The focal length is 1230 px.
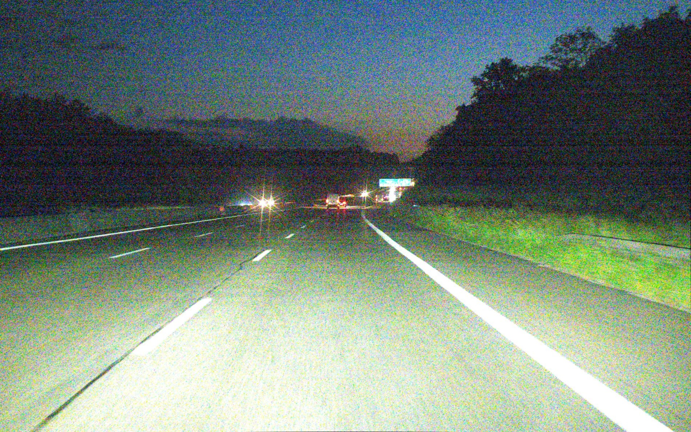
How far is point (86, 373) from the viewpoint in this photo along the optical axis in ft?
34.2

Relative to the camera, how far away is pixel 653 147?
38.2 meters

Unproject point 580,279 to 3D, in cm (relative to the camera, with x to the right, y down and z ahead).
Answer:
(460, 131, 2390)

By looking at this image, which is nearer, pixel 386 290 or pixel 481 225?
pixel 386 290

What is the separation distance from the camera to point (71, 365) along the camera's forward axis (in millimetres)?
10923

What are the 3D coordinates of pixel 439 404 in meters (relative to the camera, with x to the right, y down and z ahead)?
(0.72, 1.42, 9.17)

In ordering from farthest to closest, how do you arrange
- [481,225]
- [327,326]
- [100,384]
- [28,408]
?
[481,225] > [327,326] > [100,384] > [28,408]

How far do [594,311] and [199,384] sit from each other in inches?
341

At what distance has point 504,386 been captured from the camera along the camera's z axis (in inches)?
403

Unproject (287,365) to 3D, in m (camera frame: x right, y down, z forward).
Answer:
(-0.50, 1.38, 11.13)

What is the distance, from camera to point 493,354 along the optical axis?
1221 cm

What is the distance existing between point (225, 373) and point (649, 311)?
332 inches

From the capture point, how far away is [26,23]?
2089cm

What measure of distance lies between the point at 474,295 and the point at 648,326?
15.2ft

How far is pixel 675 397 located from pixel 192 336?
561cm

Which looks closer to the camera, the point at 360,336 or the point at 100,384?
the point at 100,384

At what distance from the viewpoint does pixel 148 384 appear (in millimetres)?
9849

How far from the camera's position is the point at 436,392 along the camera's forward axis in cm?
974

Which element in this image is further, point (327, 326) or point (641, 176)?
point (641, 176)

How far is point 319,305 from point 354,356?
5715mm

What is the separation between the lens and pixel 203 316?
15.6 metres

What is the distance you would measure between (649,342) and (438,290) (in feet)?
23.3

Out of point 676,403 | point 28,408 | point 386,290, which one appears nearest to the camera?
point 28,408
